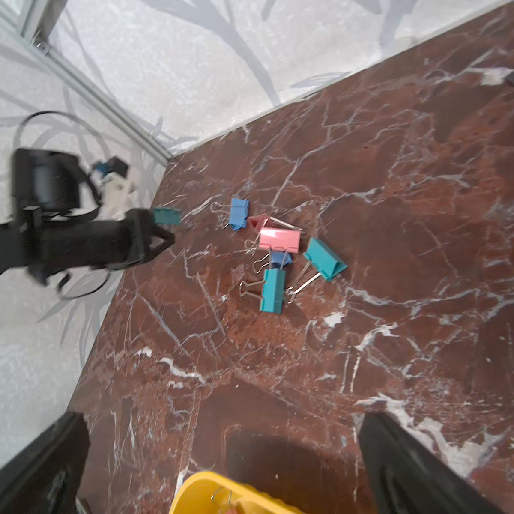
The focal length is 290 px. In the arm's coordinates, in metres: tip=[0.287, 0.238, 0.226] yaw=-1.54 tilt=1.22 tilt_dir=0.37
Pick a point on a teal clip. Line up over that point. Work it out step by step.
Teal clip: pixel (330, 264)
Spot straight below the gripper: (410, 459)
Offset right in the image ~ -0.021 m
Offset up in the image ~ 0.174 m
Image right, in the arm's axes = (cos(yaw), sin(yaw)) = (cos(-1.54), sin(-1.54)) = (0.031, -1.000)
Image up, in the arm's axes = (-sin(yaw), cos(yaw)) = (1.000, 0.031)
Move = offset right * image right + offset up * image up = -0.021 * (0.031, -1.000) + 0.174 * (1.000, 0.031) = (0.173, 0.026) m
Goal = tip + move = (0.287, 0.238) + (0.173, 0.026) = (0.460, 0.264) m
Distance to move = sqrt(0.173**2 + 0.026**2) = 0.175 m
Lined up before moving (within 0.02 m)? 0.175 >= 0.02, so no
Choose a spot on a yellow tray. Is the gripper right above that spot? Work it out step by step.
Yellow tray: pixel (204, 486)
Spot straight below the gripper: (410, 459)
Offset right in the image ~ -0.168 m
Offset up in the image ~ -0.018 m
Image right, in the arm's axes = (cos(yaw), sin(yaw)) = (cos(-1.54), sin(-1.54)) = (0.031, -1.000)
Image up, in the arm's axes = (-sin(yaw), cos(yaw)) = (1.000, 0.031)
Move = offset right * image right + offset up * image up = -0.168 * (0.031, -1.000) + (-0.018) * (1.000, 0.031) = (-0.023, 0.167) m
Goal = tip + move = (0.287, 0.238) + (-0.023, 0.167) = (0.264, 0.405) m
Distance to move = sqrt((-0.023)**2 + 0.167**2) = 0.169 m
Lined up (within 0.02 m)? 0.169 >= 0.02, so no
